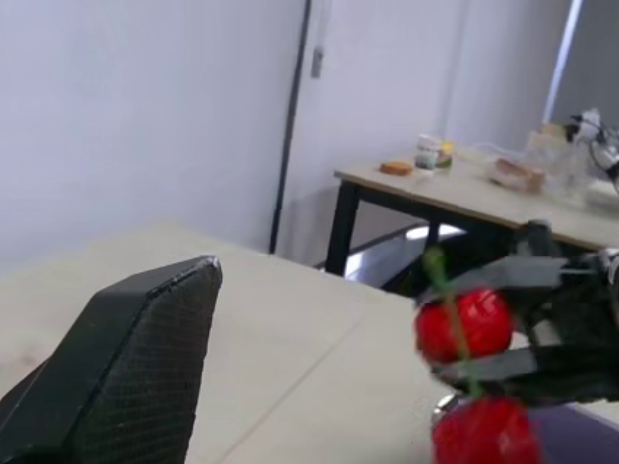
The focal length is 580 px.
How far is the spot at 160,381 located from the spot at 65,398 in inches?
0.6 inches
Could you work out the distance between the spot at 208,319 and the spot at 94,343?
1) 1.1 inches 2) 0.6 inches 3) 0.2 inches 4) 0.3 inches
1) 1.1 inches
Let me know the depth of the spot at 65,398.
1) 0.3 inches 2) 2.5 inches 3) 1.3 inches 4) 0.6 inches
2) 2.5 inches
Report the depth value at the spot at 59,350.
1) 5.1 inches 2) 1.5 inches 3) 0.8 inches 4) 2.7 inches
4) 2.7 inches
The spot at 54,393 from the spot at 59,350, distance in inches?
0.3 inches
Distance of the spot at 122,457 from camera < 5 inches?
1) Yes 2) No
1) Yes
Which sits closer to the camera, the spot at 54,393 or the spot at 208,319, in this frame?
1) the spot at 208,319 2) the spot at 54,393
2) the spot at 54,393
